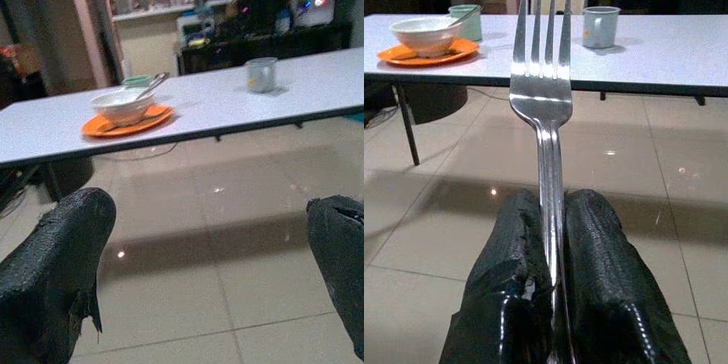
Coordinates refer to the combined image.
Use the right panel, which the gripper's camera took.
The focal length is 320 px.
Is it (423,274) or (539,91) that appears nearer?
(539,91)

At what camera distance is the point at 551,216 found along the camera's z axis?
9.2cm

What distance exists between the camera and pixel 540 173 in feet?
0.342

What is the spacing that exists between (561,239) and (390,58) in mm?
695

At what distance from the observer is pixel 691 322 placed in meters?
0.910

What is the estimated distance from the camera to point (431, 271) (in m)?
1.011

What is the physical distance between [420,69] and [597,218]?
2.065 feet

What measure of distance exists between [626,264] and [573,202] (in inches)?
1.08

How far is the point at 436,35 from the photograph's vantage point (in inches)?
24.54

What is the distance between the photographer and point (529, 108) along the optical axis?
0.124m

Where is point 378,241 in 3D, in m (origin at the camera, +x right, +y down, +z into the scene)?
(-0.596, 0.214, 1.103)

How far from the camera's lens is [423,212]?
1215 mm

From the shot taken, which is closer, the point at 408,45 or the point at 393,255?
the point at 408,45

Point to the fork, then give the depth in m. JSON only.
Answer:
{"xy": [542, 78], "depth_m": 0.132}

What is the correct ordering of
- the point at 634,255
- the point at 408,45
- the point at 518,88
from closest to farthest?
the point at 634,255
the point at 518,88
the point at 408,45

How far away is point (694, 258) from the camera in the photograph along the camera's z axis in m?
1.086

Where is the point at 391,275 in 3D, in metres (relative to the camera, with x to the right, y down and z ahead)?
(-0.495, 0.299, 0.999)
